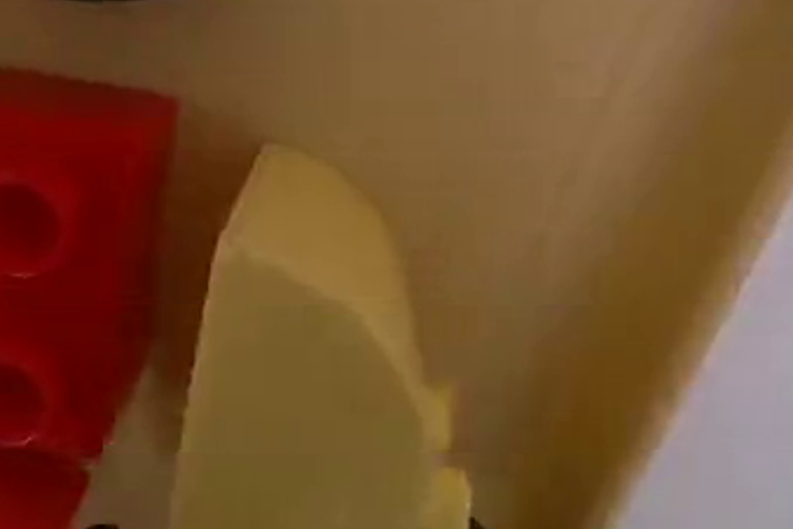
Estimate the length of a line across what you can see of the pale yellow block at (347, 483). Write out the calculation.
Actual size ~ 2.3 cm
Edge pixels: (181, 446), (446, 505)
Size in pixels = sqrt((446 - 181)**2 + (505 - 446)**2) = 271 px
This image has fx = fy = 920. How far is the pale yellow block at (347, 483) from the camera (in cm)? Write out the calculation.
Distance = focal length * actual size / size in pixels = 920 * 2.3 / 271 = 7.8 cm
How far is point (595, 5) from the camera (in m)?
0.087
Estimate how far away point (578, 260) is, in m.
0.094
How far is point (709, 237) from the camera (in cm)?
9.2
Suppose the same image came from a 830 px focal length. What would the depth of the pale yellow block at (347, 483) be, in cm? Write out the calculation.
Distance = focal length * actual size / size in pixels = 830 * 2.3 / 271 = 7.0 cm
